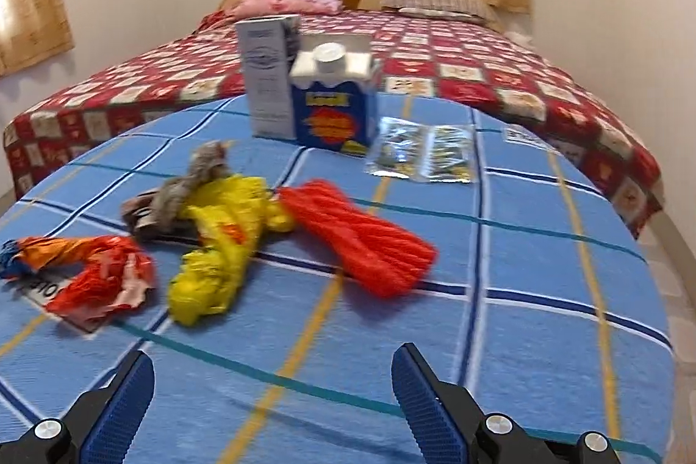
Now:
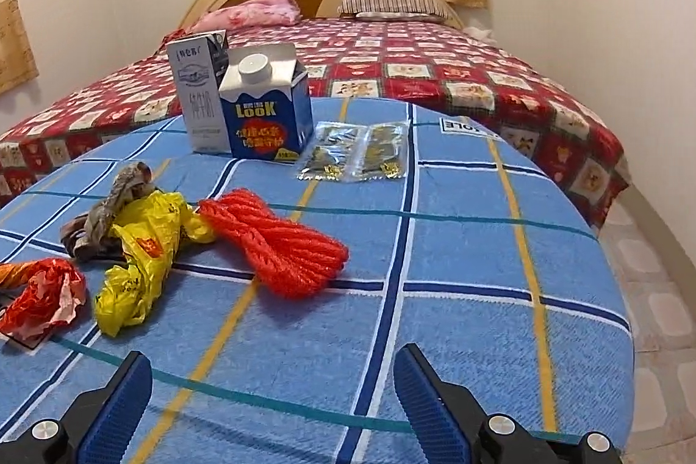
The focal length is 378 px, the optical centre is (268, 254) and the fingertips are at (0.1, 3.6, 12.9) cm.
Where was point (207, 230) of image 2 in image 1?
[286, 219]
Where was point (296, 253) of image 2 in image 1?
[387, 251]
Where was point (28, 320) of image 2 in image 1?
[87, 302]
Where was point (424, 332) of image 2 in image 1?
[506, 339]
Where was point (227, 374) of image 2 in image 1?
[319, 371]
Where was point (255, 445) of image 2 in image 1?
[355, 446]
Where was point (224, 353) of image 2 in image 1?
[312, 349]
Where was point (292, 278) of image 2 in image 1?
[386, 276]
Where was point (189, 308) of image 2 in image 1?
[270, 299]
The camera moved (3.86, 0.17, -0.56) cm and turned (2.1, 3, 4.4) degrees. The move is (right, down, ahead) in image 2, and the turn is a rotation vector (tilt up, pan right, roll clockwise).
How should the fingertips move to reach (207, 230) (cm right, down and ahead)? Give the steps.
Same point in image 1: (286, 219)
Lens distortion: small
Corrected for the turn = (286, 219) rotated by (-2.1, -3, -4.4) degrees = (264, 232)
Shift in x = 264 - 207 = 57 px
Pixels from centre = 264 - 268 = -4 px
Depth = (focal length · move right - pixels from centre · move ahead) / shift = (378 · 3.86 - (-4) · (-0.56)) / 57 = (1459.08 - 2.24) / 57 = 1456.84 / 57 = 25.6 cm
Right of the camera = (x - centre x) · depth / focal length = (207 - 268) · 25.6 / 378 = -4.1 cm
Down from the camera = (y - centre y) · depth / focal length = (230 - 254) · 25.6 / 378 = -1.6 cm
From the fingertips = (right, down, depth) - fingertips = (-4.1, -1.6, 25.6) - (0.1, 3.6, 12.9) = (-4.2, -5.2, 12.7) cm
Between the fingers? no
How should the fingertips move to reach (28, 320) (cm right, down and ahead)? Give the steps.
Same point in image 1: (87, 302)
Lens distortion: too large to triangulate
Depth by eye ≈ 20.4 cm
Right of the camera ≈ -15.3 cm
Down from the camera ≈ 4.3 cm
From the fingertips = (right, down, depth) - fingertips = (-15.3, 4.3, 20.4) - (0.1, 3.6, 12.9) = (-15.4, 0.7, 7.5) cm
Between the fingers? no
